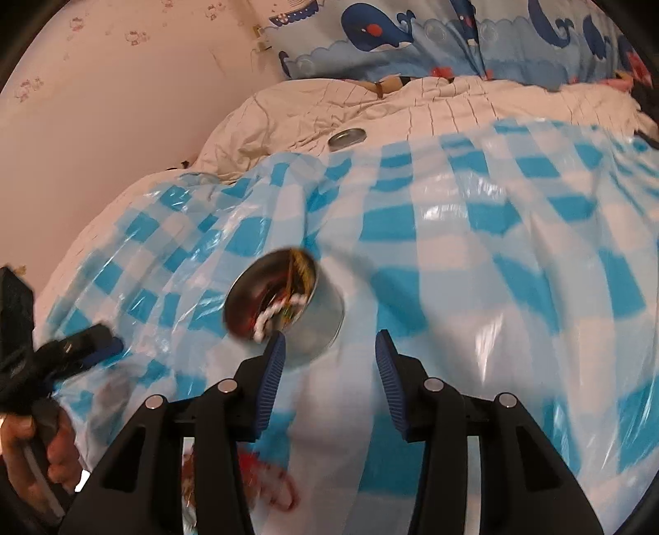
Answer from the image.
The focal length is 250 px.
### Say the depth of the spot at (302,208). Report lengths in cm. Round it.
31

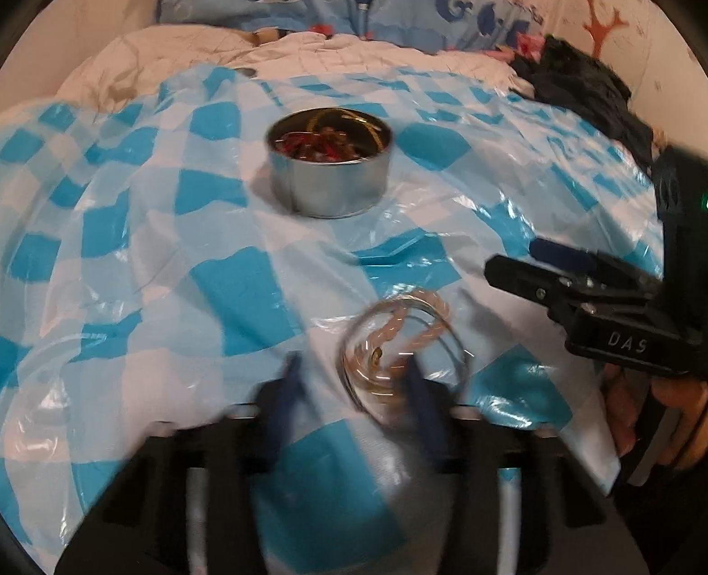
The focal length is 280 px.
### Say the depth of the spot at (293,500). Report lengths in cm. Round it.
7

